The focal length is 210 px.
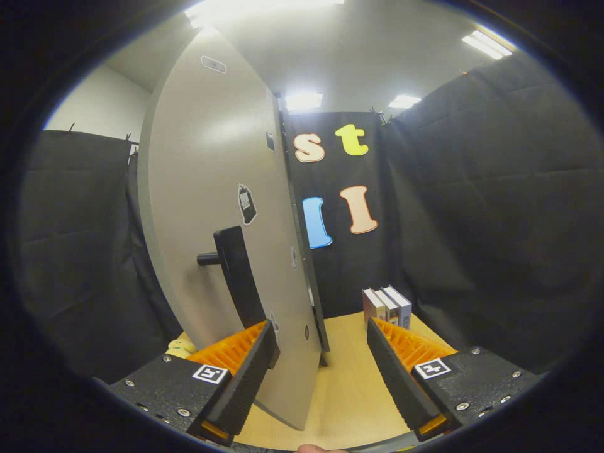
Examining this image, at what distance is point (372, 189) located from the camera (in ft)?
3.856

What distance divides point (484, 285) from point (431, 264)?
355mm

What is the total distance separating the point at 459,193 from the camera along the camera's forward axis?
691 mm

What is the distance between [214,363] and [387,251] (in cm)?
119.9

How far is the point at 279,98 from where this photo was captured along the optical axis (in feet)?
1.337

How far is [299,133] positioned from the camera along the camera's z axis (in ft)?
3.813

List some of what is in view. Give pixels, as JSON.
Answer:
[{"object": "light wooden tabletop", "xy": [347, 390]}]

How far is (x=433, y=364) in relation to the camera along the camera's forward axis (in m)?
0.059

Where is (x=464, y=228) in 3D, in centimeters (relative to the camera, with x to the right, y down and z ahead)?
(70.2, -0.1, 69.5)

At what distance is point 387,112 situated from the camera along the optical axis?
4.219ft

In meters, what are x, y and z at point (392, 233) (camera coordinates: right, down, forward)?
(0.540, 0.042, 1.155)

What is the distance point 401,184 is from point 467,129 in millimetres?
607

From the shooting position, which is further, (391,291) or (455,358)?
(391,291)

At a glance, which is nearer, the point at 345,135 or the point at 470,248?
the point at 470,248

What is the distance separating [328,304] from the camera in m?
1.099

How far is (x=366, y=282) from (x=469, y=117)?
112.3 cm

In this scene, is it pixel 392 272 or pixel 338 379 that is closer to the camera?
pixel 338 379

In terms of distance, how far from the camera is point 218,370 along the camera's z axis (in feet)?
0.220
